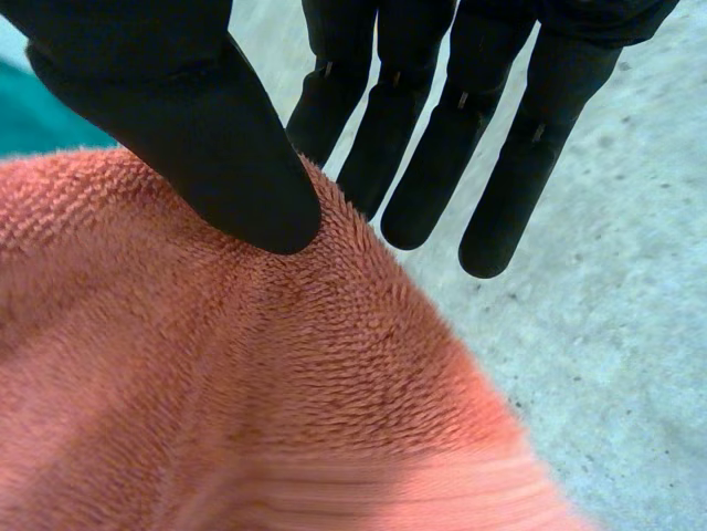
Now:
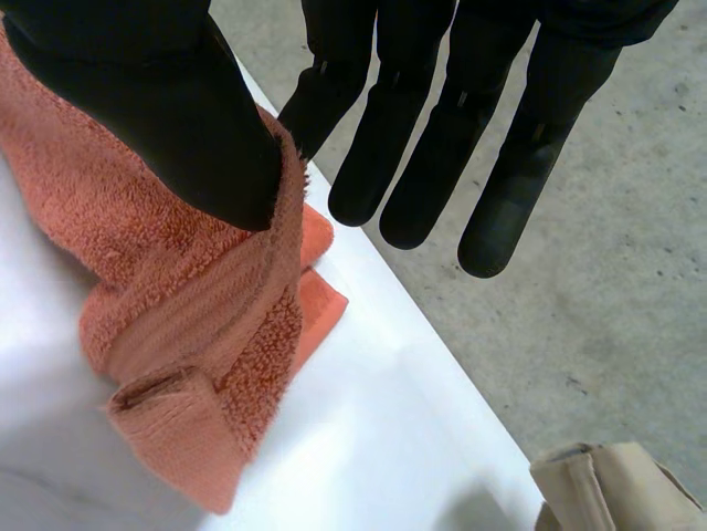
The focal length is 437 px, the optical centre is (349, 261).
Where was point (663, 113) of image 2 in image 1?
out of view
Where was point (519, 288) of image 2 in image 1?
[608, 420]
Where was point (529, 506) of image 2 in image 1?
out of view
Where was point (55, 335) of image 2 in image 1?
out of view
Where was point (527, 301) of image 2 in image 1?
[624, 437]
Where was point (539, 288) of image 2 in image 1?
[635, 417]
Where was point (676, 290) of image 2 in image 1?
out of view
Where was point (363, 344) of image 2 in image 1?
out of view
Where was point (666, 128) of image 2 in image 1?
out of view
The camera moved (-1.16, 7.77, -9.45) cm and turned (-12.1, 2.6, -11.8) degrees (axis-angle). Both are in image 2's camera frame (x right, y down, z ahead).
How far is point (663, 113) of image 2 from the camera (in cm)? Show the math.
In image 1: out of view, so can't triangulate
Depth by eye ≈ 49.2 cm
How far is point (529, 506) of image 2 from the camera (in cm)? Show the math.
In image 1: out of view, so can't triangulate
Depth by eye ≈ 45.0 cm
